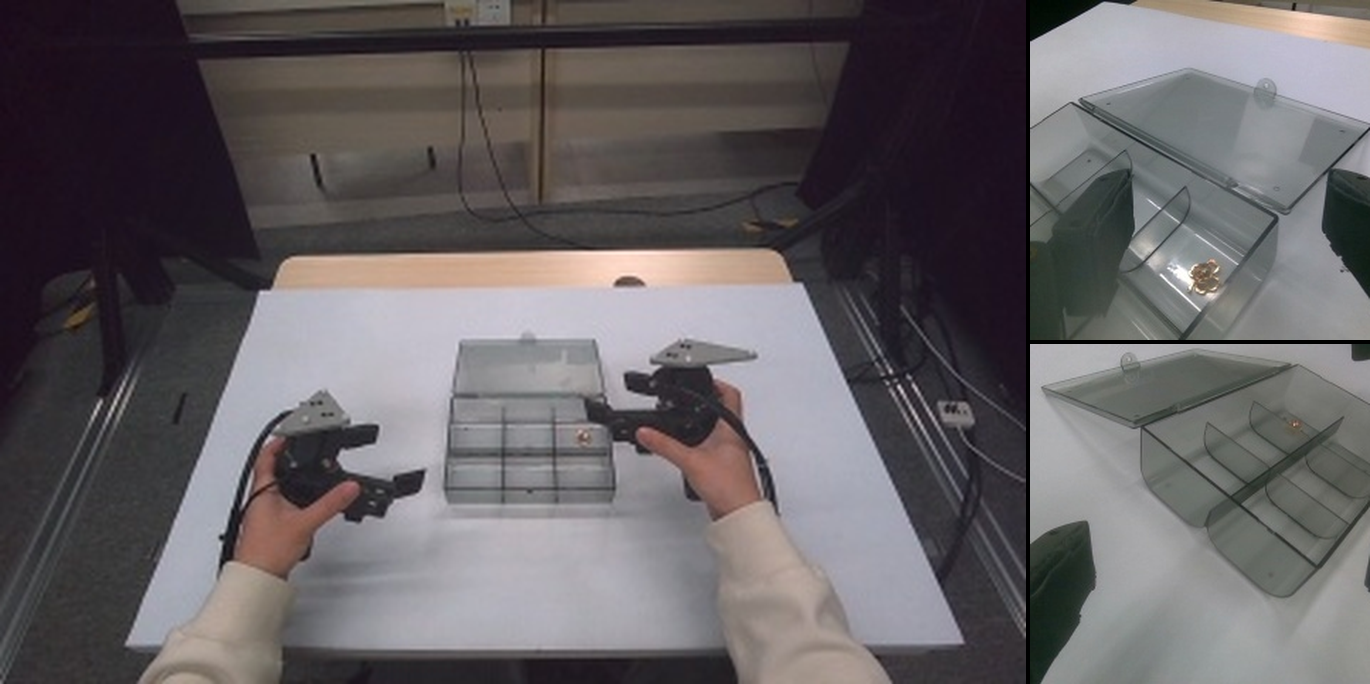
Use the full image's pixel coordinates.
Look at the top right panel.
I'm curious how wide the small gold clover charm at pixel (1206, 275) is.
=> 0.015 meters
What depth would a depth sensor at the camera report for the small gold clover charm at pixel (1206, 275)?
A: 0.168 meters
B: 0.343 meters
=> A
